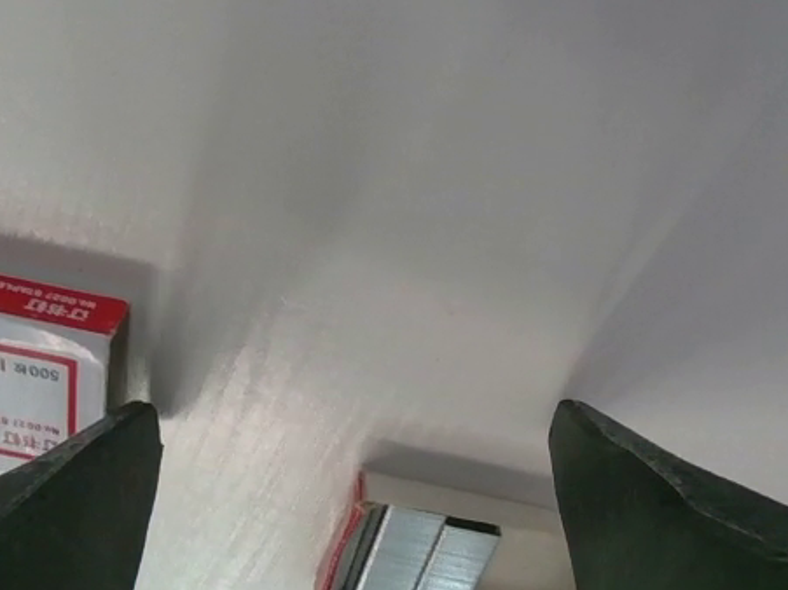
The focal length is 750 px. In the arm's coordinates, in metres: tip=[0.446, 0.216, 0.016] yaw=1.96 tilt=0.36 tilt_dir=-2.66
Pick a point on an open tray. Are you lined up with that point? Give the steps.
Open tray: pixel (420, 564)
Going straight down, the gripper lands at: (354, 407)
Error right in the picture ≈ 0.015 m
Error up in the picture ≈ -0.035 m
Picture right, in the arm's axes = (cos(yaw), sin(yaw)) = (cos(1.96), sin(1.96)) = (-0.379, 0.925)
Picture up, in the arm's axes = (-sin(yaw), cos(yaw)) = (-0.925, -0.379)
Move = error right × picture right + error up × picture up = 0.015 × (-0.379, 0.925) + (-0.035) × (-0.925, -0.379) = (0.027, 0.027) m
Goal = tip + move = (0.446, 0.216) + (0.027, 0.027) = (0.473, 0.243) m
Distance to move = √(0.027² + 0.027²) = 0.038 m
Lined up (within 0.02 m)? 0.038 ≥ 0.02, so no
